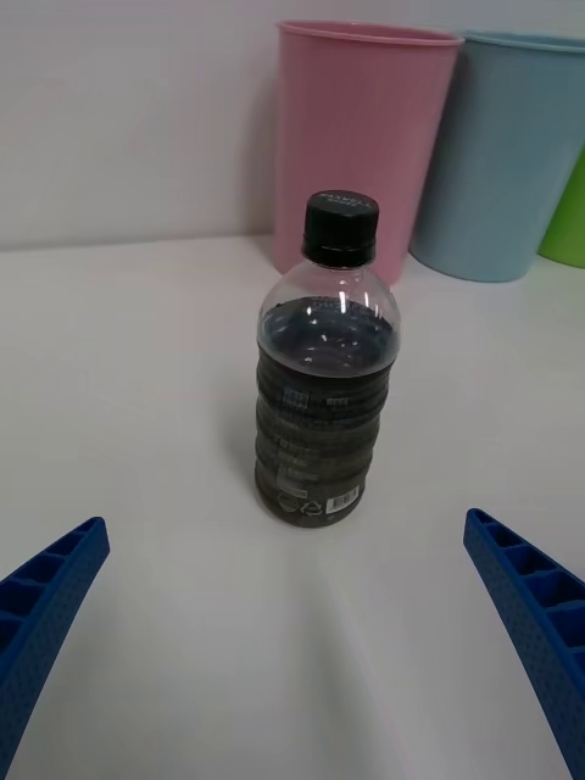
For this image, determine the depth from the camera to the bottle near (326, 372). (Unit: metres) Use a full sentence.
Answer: The camera sees the bottle near (326, 372) at a depth of 0.211m.
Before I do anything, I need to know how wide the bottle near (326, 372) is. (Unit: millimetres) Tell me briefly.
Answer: The bottle near (326, 372) measures 64mm across.
